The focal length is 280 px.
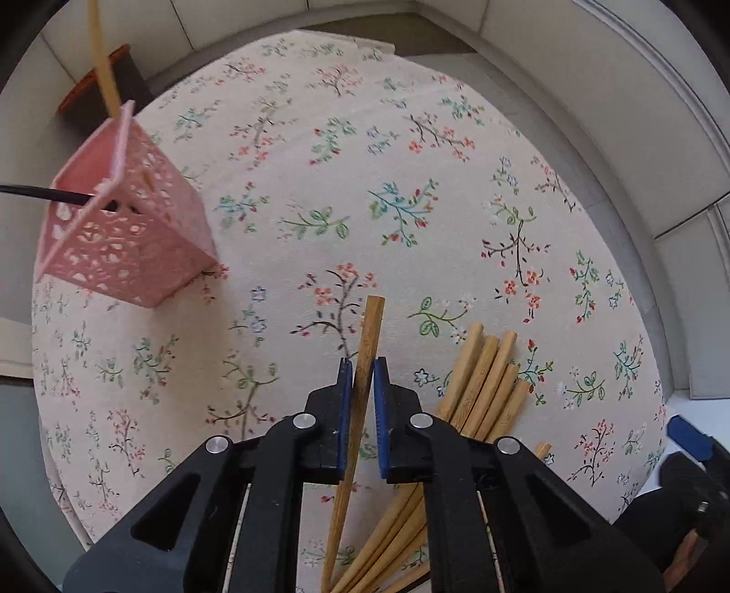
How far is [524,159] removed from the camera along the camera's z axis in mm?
182

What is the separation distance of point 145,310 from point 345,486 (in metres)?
0.176

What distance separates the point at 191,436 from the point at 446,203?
0.226 metres

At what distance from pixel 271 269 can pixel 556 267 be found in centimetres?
19.0

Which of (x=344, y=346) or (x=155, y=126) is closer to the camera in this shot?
(x=344, y=346)

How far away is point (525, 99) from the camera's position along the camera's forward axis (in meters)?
0.547

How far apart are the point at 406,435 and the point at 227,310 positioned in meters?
0.130

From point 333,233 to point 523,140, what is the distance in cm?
18.4

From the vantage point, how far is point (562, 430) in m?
0.139

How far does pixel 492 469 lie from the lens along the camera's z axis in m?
0.062

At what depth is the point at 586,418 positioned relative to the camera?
0.140m

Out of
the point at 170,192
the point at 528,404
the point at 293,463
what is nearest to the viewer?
the point at 293,463

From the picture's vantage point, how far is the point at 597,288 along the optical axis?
0.159 metres

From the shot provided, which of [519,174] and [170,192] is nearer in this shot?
[170,192]

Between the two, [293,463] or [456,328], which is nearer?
[293,463]

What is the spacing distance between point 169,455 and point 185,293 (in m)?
0.115

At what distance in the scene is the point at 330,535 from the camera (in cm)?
11.6

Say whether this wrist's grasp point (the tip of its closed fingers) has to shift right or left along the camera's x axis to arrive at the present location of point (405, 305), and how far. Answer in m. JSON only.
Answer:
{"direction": "right", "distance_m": 0.023}

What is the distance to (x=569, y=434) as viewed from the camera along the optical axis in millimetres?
138

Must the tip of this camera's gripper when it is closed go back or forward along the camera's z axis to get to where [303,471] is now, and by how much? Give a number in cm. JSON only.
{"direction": "back", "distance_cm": 6.6}

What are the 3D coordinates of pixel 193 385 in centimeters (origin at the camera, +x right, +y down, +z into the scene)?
(-10.8, 5.4, 14.7)

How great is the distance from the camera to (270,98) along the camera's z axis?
0.638 feet

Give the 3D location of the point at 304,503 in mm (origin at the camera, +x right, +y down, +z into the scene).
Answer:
(-36, 122, 133)

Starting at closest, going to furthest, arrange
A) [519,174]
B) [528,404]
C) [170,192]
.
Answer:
[170,192]
[528,404]
[519,174]

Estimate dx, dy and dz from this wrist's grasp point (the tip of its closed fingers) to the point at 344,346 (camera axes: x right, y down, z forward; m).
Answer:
(-0.011, -0.009, 0.023)

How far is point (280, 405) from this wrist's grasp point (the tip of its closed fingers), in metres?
0.056

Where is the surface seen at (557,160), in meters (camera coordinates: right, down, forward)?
(0.458, -0.330, 0.497)
